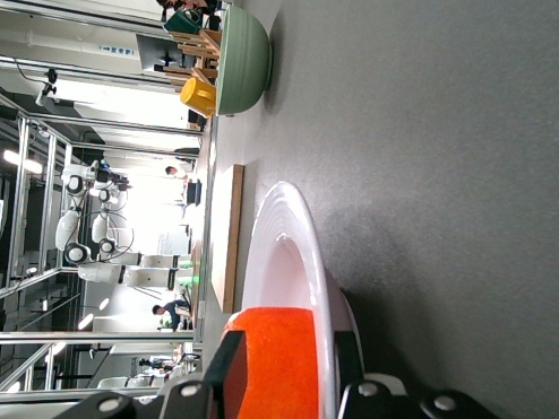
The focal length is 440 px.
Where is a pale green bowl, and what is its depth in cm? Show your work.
Pixel: (244, 58)
Endpoints: (239, 112), (251, 15)
Size in the image = sqrt((251 - 239)^2 + (112 - 15)^2) = 98 px
True size ≈ 11.2 cm
Distance from the camera = focal length * true size / size in the image = 440 * 11.2 / 98 = 50.3 cm
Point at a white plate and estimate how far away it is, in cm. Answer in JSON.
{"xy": [287, 277], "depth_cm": 27.7}
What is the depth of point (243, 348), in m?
0.161
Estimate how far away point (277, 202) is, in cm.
23.7
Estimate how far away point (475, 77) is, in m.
0.140
